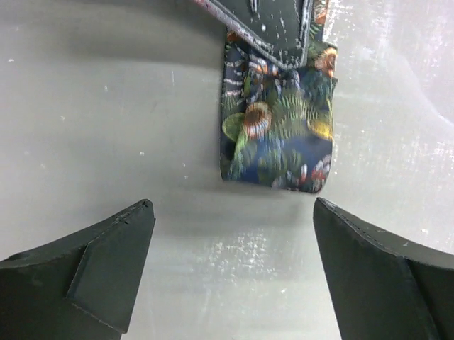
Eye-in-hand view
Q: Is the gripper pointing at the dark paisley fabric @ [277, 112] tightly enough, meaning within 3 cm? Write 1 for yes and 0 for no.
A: 0
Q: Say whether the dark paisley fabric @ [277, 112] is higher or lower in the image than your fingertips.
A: higher
